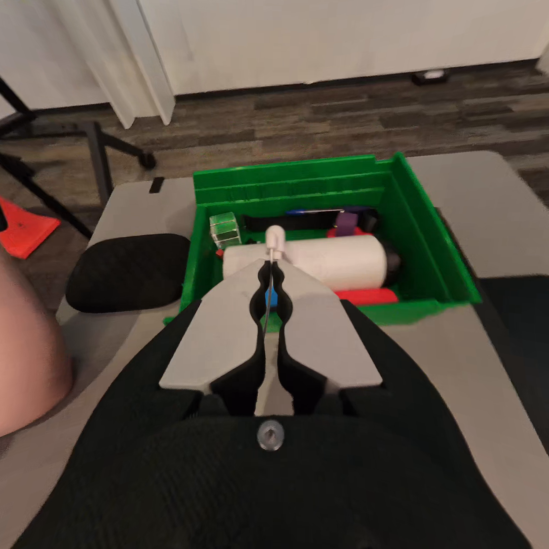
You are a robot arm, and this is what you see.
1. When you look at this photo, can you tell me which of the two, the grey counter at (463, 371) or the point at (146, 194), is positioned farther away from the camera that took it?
It's the point at (146, 194).
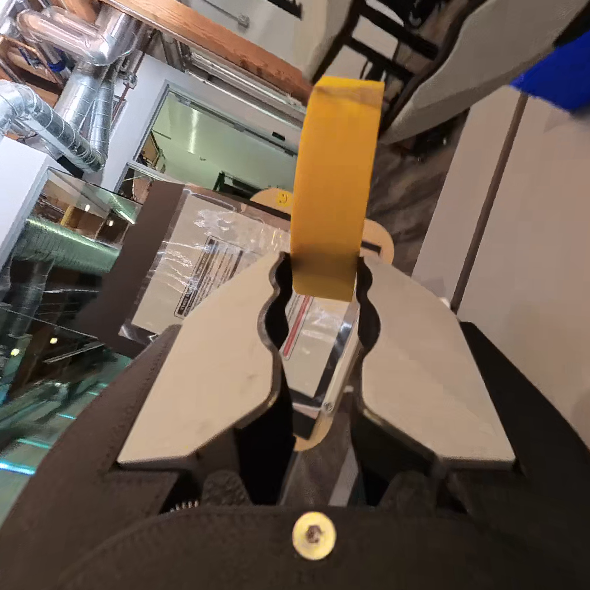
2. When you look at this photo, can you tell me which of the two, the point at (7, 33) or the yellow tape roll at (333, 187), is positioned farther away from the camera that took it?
It's the point at (7, 33).
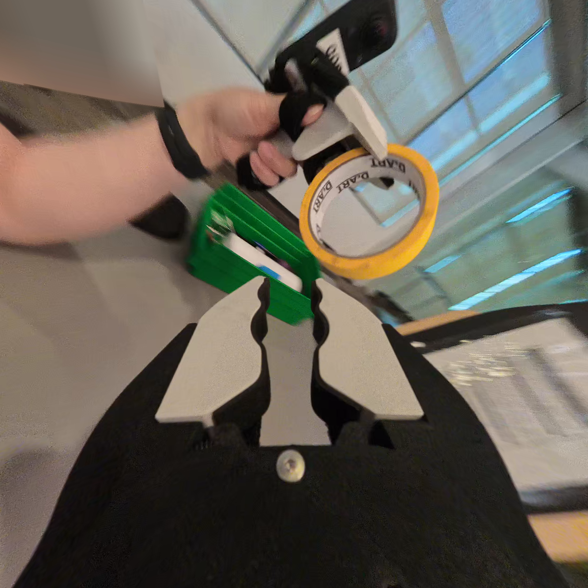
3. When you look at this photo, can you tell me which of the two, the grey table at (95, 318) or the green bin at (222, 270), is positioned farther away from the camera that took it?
It's the green bin.
